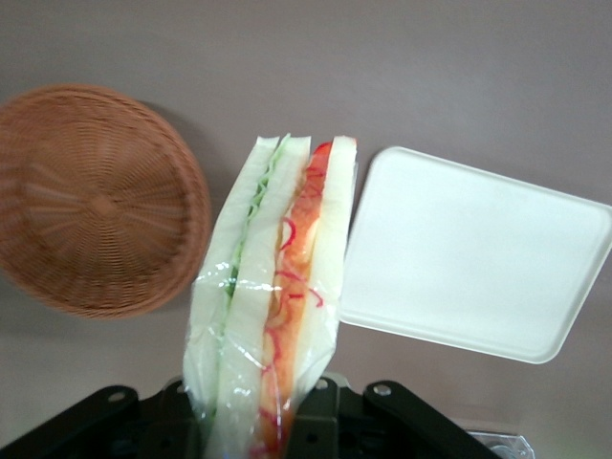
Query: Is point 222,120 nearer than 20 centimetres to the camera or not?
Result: no
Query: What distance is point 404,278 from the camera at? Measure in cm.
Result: 54.8
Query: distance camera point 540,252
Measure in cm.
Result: 54.4
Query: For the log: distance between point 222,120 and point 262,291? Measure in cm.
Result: 42.2
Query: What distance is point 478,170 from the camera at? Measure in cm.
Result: 51.0
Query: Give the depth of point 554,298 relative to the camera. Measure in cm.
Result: 56.5
